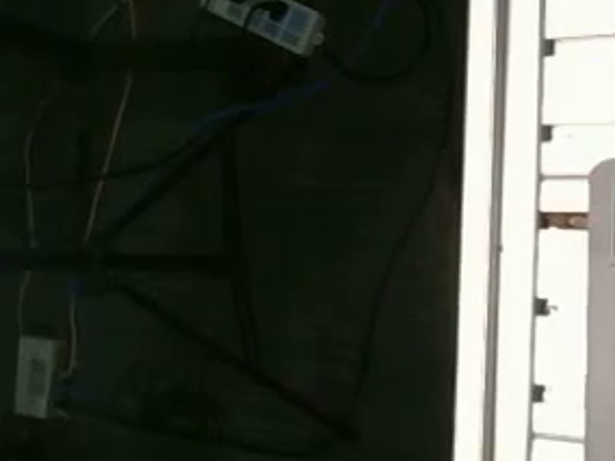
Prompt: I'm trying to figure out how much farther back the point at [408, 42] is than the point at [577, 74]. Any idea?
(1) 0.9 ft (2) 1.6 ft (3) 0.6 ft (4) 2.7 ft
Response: (4) 2.7 ft

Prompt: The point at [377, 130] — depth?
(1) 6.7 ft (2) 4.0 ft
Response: (2) 4.0 ft

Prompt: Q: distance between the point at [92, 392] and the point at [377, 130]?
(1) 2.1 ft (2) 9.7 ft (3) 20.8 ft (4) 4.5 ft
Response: (1) 2.1 ft

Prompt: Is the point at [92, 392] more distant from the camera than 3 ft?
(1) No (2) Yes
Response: (2) Yes

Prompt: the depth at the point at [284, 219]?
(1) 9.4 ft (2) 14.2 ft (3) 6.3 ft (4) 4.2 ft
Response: (4) 4.2 ft

